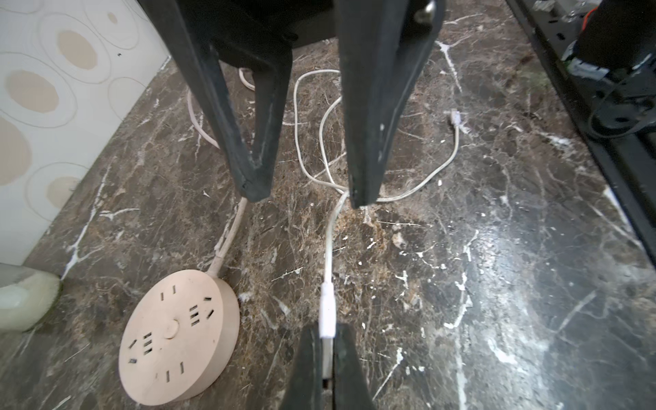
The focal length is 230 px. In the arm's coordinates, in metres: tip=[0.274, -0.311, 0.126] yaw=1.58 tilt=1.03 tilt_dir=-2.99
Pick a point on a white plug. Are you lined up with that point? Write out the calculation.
White plug: pixel (328, 309)
Spot straight below the gripper: (357, 343)
Offset right in the image ≈ 0.003 m
Offset up in the image ≈ 0.007 m
Image right, in the arm's axes = (cos(yaw), sin(yaw)) = (cos(1.58), sin(1.58)) = (-0.009, 1.000)
Image up, in the arm's axes = (-sin(yaw), cos(yaw)) = (-1.000, -0.009)
Move = offset right * image right + offset up * image up = 0.003 * (-0.009, 1.000) + 0.007 * (-1.000, -0.009) = (-0.007, 0.003) m
New position = tip + move = (0.274, -0.311) + (-0.007, 0.003) = (0.267, -0.308) m
Distance to move = sqrt((-0.007)^2 + 0.003^2) = 0.008 m
Lined up (within 0.02 m)? 0.008 < 0.02, so yes
